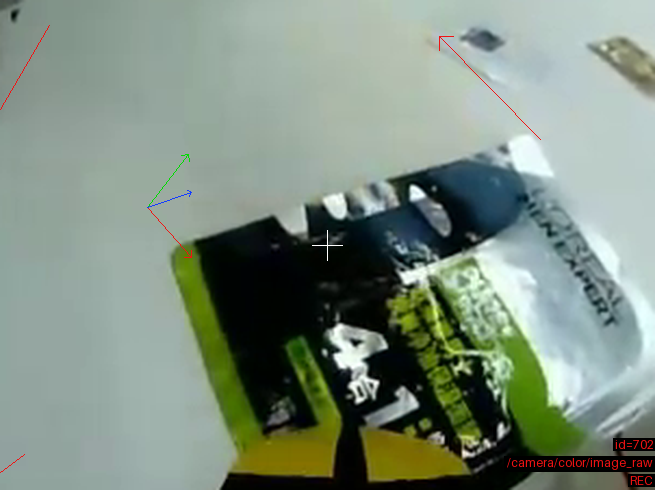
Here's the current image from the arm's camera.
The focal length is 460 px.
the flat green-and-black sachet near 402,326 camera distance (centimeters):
14.3
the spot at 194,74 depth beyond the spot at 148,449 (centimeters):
9.3
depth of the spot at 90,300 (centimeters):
14.4
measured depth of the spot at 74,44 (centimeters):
22.9
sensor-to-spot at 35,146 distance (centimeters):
18.2
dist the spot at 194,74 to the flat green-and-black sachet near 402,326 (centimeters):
15.9
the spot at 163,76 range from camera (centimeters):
21.1
